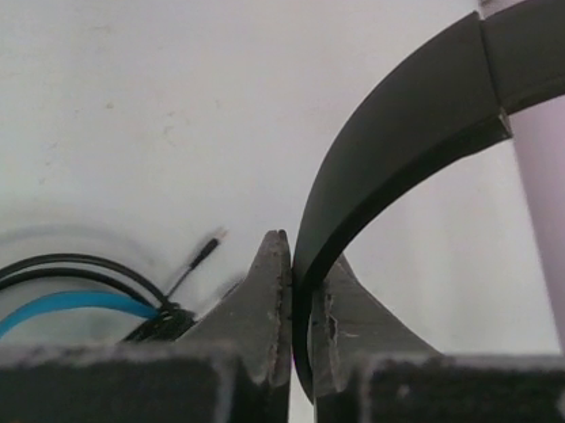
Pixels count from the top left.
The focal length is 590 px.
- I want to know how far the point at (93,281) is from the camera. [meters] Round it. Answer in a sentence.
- In camera coordinates, the point at (93,281) has a depth of 0.45 m.
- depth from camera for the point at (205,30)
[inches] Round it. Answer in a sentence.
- Looking through the camera, the point at (205,30) is about 22 in away.
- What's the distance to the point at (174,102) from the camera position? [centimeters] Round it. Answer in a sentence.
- The depth of the point at (174,102) is 53 cm.
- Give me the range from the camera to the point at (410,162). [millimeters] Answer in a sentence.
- From where the picture was taken, the point at (410,162) is about 82 mm away.
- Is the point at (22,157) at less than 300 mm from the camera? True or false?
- false
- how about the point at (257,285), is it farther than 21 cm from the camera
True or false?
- false
